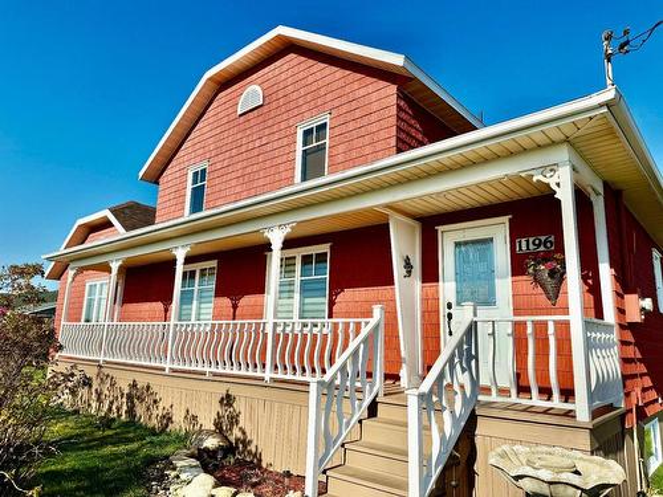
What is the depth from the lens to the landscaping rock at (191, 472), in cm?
532.0
